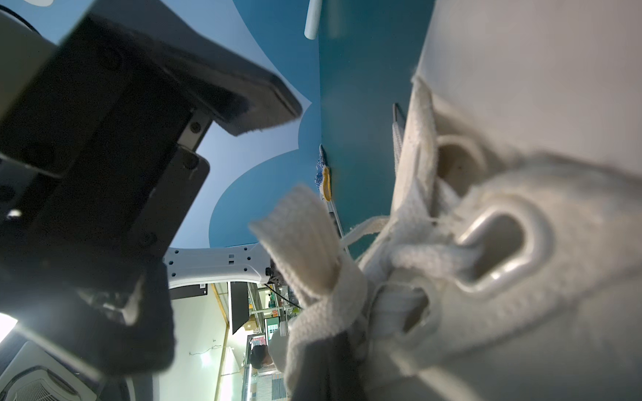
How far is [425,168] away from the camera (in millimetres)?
66

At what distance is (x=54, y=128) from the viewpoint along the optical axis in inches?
3.41

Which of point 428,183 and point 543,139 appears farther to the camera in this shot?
point 428,183

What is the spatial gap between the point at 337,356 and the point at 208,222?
0.842 metres

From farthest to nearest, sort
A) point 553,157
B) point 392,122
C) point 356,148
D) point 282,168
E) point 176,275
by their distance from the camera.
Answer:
1. point 282,168
2. point 176,275
3. point 356,148
4. point 392,122
5. point 553,157

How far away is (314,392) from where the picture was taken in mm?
65

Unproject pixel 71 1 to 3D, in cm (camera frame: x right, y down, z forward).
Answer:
(-50.7, -37.8, 48.8)

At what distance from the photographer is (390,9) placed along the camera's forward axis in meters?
0.181

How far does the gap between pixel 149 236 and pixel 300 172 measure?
64.3 cm

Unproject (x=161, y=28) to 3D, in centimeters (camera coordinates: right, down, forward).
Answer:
(-5.5, -5.6, 8.4)

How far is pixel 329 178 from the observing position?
1.779 ft

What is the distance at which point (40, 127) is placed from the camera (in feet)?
0.275

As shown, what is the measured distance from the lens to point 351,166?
0.349 m

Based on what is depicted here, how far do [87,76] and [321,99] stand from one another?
516 mm

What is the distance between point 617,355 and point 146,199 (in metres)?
0.144

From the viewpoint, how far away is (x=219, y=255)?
44.5 cm

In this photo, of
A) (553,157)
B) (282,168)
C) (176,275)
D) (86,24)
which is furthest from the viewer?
(282,168)

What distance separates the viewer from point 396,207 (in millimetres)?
83

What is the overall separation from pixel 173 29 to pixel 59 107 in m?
0.048

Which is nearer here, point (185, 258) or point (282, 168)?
point (185, 258)

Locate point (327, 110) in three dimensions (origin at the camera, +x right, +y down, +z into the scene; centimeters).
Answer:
(1.4, -17.5, 50.0)

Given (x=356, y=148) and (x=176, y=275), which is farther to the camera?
(x=176, y=275)
